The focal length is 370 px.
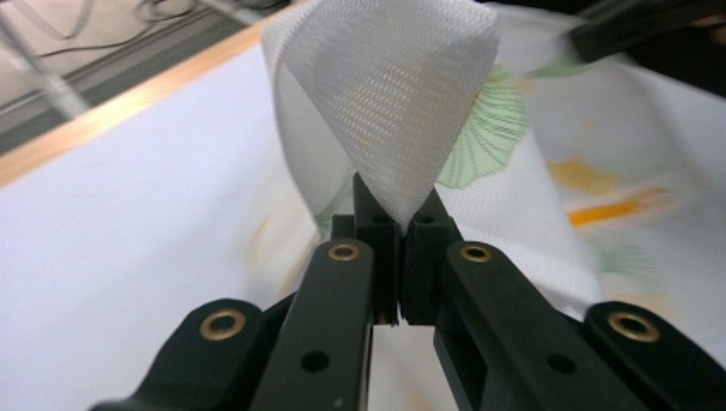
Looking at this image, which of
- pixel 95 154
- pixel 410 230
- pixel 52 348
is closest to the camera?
pixel 410 230

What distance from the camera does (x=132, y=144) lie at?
0.300 meters

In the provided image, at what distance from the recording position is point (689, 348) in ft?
0.181

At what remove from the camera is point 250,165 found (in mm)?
288

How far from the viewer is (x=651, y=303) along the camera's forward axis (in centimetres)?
22.1

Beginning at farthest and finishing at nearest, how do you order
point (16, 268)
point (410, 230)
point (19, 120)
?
point (19, 120) → point (16, 268) → point (410, 230)

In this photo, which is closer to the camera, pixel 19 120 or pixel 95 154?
pixel 95 154

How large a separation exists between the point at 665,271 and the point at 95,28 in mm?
2135

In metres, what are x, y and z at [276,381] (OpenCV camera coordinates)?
(-0.011, 0.023, 0.049)

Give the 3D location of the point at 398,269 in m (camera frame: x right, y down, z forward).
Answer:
(0.008, 0.015, 0.090)

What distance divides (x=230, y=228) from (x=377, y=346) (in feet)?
0.415

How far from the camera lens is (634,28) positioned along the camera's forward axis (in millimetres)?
192

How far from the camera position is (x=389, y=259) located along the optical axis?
8.8 cm

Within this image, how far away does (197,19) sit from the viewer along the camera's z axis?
5.573 ft

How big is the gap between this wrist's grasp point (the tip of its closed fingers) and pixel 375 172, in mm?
17

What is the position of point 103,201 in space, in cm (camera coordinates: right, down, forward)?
(-18.8, -0.3, 26.7)

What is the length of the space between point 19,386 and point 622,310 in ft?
0.895

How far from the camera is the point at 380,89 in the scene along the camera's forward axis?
0.325ft

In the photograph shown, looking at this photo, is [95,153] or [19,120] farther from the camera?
[19,120]

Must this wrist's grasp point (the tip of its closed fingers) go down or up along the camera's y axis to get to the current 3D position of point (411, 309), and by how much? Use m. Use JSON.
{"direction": "down", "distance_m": 0.022}

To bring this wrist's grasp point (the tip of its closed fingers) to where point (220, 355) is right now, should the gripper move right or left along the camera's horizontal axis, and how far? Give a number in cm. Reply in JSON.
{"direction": "left", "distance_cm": 3.1}

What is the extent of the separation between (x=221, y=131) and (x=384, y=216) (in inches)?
10.15

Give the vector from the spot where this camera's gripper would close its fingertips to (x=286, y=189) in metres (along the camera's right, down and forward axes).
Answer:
(-0.066, -0.014, 0.162)

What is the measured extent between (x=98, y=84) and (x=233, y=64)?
4.636 feet

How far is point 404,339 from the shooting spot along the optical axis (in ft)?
0.691

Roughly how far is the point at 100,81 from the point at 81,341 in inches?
62.73

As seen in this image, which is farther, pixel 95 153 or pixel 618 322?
pixel 95 153
